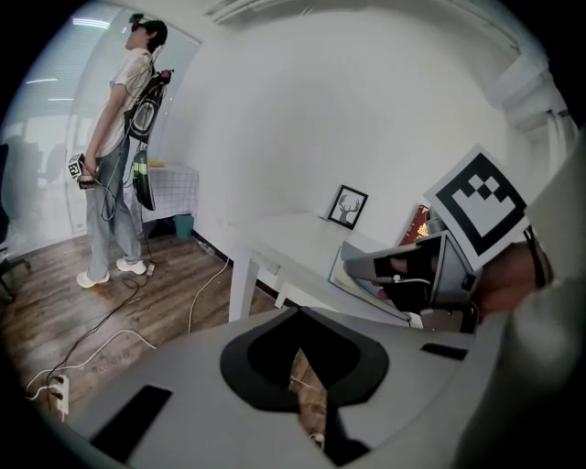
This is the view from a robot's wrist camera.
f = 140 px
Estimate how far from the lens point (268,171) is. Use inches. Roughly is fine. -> 33 inches
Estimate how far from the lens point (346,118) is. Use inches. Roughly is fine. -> 24 inches
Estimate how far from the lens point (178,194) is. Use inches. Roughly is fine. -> 42 inches
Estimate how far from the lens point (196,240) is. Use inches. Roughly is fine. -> 51 inches
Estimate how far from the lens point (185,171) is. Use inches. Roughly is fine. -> 41 inches
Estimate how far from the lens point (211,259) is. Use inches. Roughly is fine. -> 45 inches
